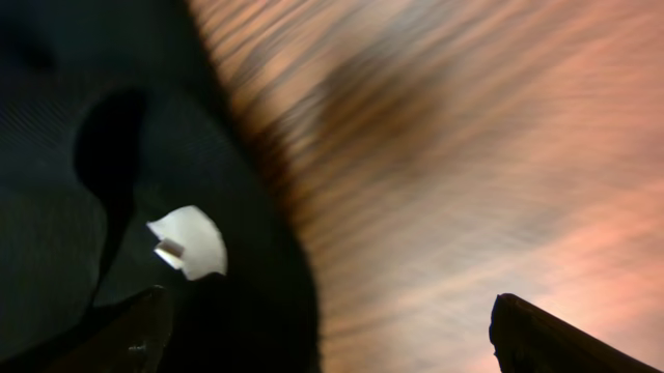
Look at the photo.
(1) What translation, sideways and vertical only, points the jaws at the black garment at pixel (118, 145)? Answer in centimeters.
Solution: 8.3 left, then 2.9 up
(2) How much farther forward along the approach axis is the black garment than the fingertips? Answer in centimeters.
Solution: 5.4
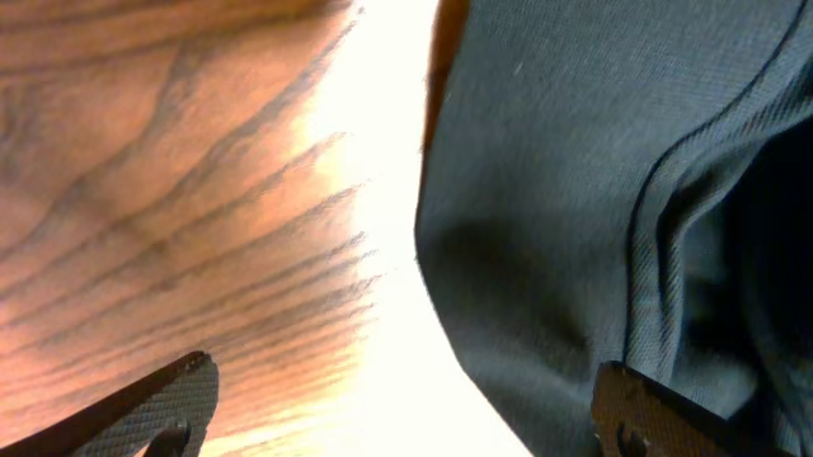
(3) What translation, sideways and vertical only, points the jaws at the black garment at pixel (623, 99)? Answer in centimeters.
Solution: 5.2 right, then 5.7 up
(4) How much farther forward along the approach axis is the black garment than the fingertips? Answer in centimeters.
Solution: 3.0
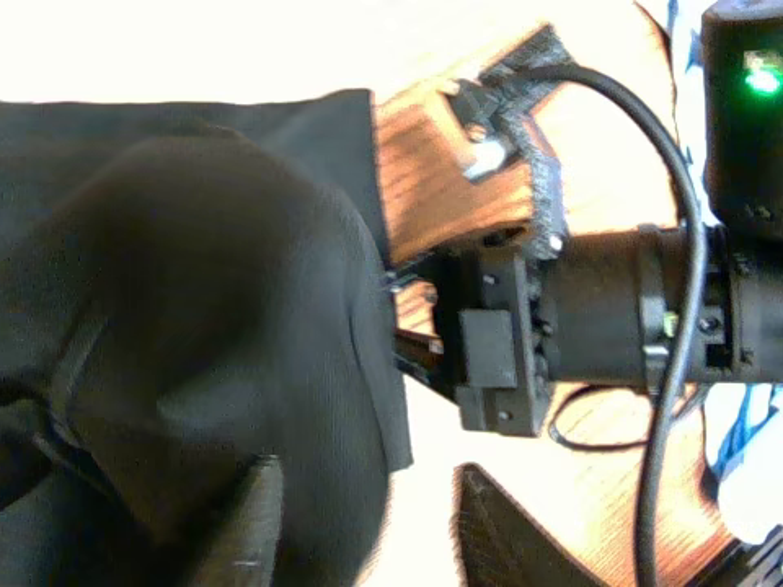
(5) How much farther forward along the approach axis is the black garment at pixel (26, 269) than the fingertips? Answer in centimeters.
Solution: 11.8
